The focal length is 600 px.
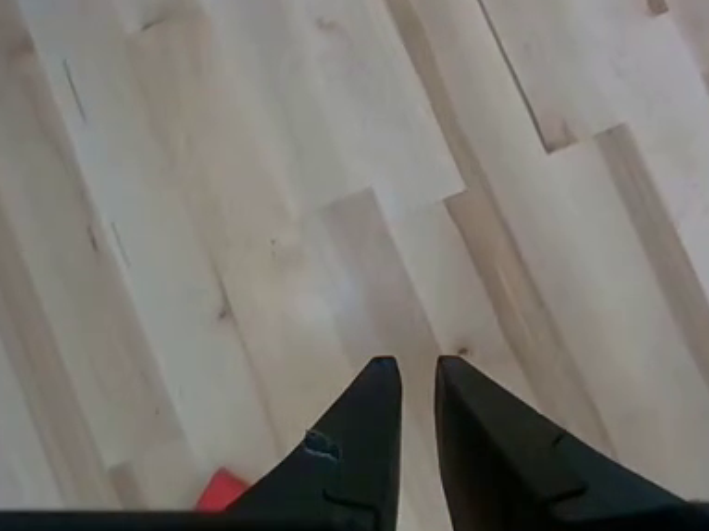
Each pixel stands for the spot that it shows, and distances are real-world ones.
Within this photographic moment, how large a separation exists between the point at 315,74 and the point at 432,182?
81 millimetres

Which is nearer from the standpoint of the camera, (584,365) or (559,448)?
(559,448)

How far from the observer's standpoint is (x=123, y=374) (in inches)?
11.94

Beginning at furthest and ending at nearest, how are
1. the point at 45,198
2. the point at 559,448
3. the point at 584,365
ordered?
the point at 45,198, the point at 584,365, the point at 559,448

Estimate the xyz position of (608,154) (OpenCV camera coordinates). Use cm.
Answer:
(12.7, -5.6, 29.9)

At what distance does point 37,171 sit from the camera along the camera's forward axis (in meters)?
0.314

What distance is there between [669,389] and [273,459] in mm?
198

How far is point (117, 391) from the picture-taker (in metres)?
0.303

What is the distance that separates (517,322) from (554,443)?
0.230 m

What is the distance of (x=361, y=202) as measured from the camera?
0.304 metres

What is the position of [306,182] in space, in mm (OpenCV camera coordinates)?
(-24, -42, 306)

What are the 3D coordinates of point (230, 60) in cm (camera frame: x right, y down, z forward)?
(-6.3, -10.5, 31.4)

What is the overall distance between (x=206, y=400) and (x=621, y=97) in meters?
0.258

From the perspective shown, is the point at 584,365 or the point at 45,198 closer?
the point at 584,365

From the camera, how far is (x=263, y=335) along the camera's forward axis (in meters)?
0.301

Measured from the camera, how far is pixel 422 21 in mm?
310

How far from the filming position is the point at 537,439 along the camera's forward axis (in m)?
0.073

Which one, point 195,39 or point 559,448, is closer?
point 559,448

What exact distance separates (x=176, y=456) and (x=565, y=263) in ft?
0.708

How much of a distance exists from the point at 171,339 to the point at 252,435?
63 millimetres

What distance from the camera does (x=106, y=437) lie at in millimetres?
301

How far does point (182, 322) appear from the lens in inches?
11.97

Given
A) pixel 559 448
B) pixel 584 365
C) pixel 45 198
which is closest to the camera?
pixel 559 448
